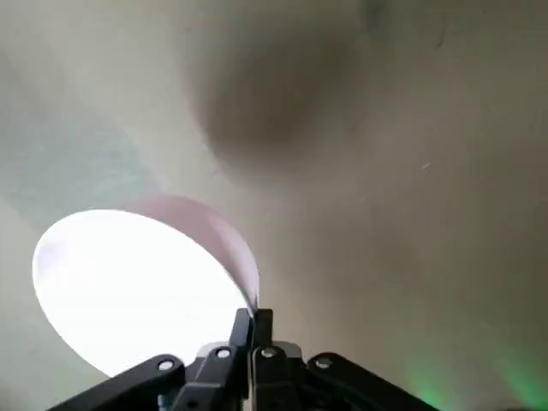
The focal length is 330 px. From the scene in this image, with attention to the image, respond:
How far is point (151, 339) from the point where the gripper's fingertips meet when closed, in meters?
0.086

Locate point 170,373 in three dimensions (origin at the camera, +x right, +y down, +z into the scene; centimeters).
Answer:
(-3.1, 5.0, 9.9)

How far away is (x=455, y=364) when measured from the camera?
420mm

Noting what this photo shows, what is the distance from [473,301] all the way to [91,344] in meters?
0.369

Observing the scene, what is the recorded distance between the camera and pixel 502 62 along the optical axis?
0.239m

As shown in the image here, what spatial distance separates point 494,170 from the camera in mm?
283

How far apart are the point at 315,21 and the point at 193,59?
88 millimetres

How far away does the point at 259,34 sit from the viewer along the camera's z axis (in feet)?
0.742

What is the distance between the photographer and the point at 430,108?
0.254 meters

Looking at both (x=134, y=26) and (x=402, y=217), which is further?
(x=402, y=217)

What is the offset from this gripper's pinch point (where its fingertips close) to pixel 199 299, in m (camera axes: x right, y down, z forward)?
(-0.038, 0.002, 0.048)

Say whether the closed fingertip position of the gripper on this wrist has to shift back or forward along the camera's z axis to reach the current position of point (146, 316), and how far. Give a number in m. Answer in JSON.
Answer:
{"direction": "forward", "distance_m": 0.049}

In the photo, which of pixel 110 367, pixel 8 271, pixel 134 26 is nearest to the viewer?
pixel 110 367

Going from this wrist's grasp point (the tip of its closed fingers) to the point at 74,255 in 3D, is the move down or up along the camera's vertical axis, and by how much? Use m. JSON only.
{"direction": "up", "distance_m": 0.029}

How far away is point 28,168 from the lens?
272mm

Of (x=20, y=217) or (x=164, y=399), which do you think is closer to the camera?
(x=164, y=399)

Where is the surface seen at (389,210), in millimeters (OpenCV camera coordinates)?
(103, 3, 300)

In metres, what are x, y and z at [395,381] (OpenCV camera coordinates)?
(0.159, 0.231, 0.436)

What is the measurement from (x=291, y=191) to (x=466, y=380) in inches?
14.78

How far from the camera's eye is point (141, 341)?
200mm

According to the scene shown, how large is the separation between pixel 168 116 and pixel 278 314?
23.6cm

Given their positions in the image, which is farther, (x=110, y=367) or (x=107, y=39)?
(x=107, y=39)

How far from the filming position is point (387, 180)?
0.284 metres

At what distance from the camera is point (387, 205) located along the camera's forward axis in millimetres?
297

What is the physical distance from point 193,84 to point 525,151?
0.274 meters

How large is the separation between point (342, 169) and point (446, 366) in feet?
1.057

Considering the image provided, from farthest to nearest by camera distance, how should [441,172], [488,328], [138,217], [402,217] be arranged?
[488,328]
[402,217]
[441,172]
[138,217]
